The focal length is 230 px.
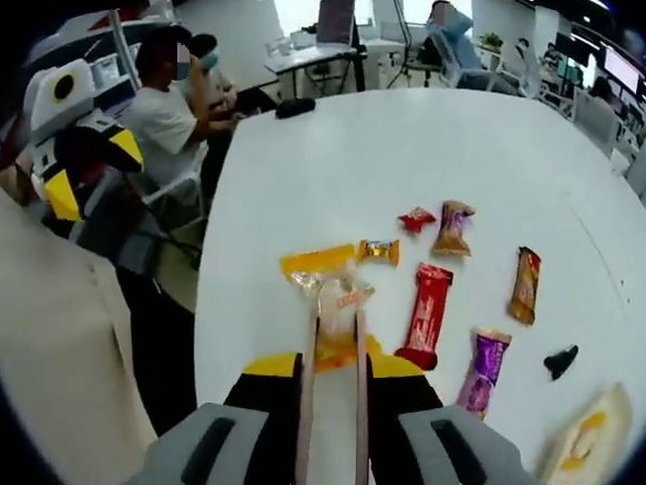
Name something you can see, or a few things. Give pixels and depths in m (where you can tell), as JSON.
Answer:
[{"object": "yellow snack packet", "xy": [324, 287], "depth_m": 0.121}, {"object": "white table", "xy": [417, 150], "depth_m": 0.330}, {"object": "likely container", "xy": [588, 440]}, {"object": "red packet", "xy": [427, 312], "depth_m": 0.176}]

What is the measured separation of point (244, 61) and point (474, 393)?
4369 millimetres

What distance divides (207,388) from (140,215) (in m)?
1.84

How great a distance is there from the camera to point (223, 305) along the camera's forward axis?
9.03 inches

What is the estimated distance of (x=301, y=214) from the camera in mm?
287

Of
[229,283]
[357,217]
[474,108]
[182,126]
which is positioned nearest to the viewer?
[229,283]

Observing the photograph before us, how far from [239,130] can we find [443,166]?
46.8 cm

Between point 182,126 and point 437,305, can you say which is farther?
point 182,126

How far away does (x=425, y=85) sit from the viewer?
75.25 inches

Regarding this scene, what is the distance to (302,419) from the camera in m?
0.06

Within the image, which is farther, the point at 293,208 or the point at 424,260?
the point at 293,208

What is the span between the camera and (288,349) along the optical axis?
0.19 m

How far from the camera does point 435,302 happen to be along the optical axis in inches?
7.07

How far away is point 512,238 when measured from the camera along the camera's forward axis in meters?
0.21

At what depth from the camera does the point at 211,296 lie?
0.24 meters

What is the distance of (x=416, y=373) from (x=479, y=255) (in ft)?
0.63

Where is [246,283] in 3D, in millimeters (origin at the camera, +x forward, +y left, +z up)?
(241, 83, -44)

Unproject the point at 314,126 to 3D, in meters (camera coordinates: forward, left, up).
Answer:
(0.431, 0.019, 0.236)
